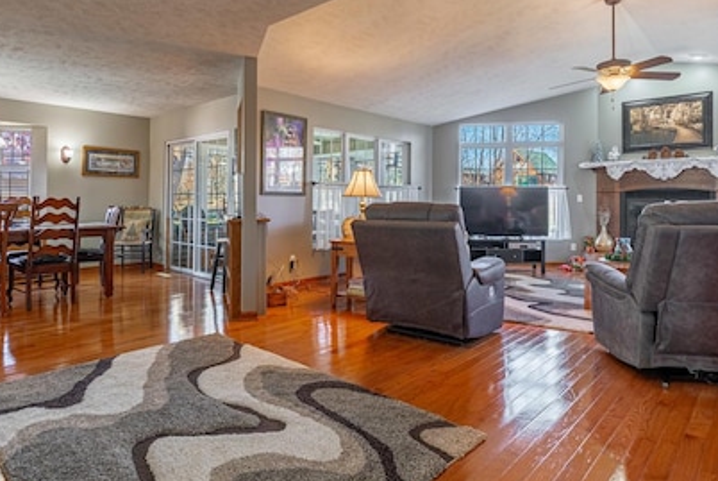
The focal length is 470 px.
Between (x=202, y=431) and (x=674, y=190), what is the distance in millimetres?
7207

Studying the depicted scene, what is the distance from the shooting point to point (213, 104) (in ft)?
19.9

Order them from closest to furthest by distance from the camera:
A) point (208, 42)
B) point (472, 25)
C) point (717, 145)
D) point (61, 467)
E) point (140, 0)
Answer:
point (61, 467)
point (140, 0)
point (208, 42)
point (472, 25)
point (717, 145)

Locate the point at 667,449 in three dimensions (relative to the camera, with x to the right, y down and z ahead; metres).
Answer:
(1.31, 0.88, 2.18)

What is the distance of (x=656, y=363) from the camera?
9.54 ft

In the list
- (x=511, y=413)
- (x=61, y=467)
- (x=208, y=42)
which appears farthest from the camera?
(x=208, y=42)

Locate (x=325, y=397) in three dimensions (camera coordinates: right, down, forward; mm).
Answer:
(-183, 815, 2607)

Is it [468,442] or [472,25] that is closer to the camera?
[468,442]

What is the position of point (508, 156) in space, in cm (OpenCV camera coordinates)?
(255, -149, 816)

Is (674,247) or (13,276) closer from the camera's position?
(674,247)

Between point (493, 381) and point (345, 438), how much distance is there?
113cm

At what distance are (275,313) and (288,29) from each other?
2.62 meters

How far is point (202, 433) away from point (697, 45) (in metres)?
6.85

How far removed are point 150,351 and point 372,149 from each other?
15.7ft

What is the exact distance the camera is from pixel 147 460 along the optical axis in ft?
6.52

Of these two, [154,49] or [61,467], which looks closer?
[61,467]

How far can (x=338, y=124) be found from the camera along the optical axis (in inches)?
256

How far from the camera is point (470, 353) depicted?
11.3ft

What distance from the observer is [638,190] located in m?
7.07

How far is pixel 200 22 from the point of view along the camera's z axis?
3468 mm

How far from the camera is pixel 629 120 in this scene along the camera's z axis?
7184 mm

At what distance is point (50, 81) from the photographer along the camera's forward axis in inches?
197

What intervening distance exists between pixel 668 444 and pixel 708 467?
0.62 feet
